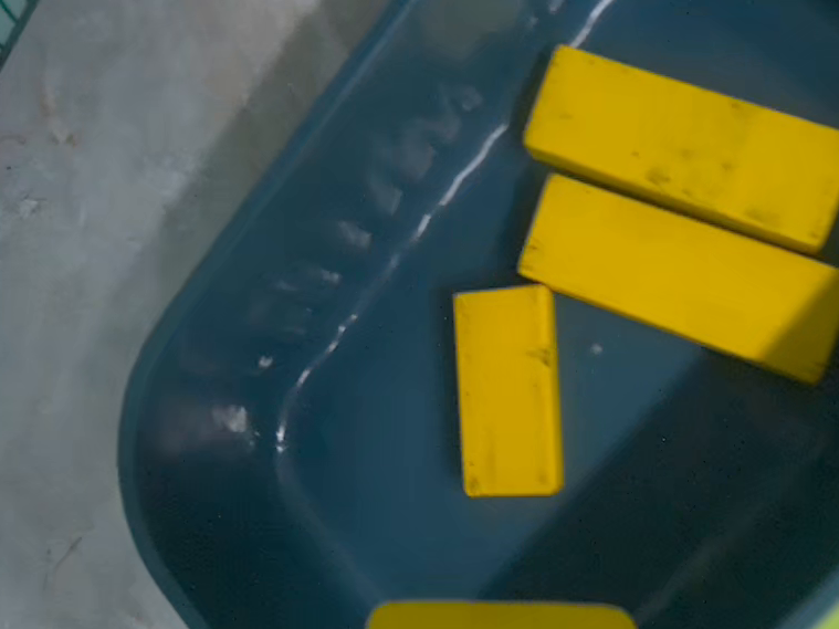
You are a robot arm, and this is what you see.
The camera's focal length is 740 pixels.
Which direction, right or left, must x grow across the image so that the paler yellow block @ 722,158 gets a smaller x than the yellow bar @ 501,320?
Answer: left
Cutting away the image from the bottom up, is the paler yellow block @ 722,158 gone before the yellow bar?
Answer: no
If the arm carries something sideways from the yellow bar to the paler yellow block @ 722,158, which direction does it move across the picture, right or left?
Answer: right
